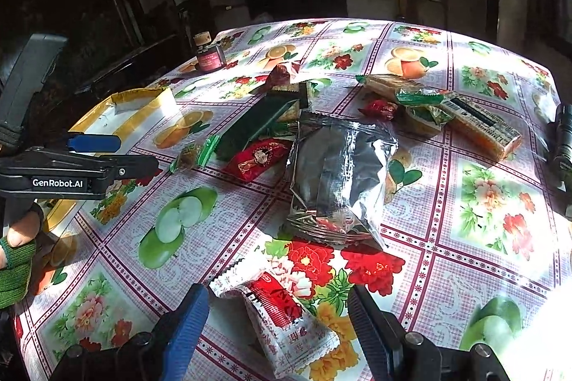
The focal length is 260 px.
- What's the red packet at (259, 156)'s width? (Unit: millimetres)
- 26 millimetres
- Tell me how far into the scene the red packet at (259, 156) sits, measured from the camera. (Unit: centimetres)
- 20.8 centimetres
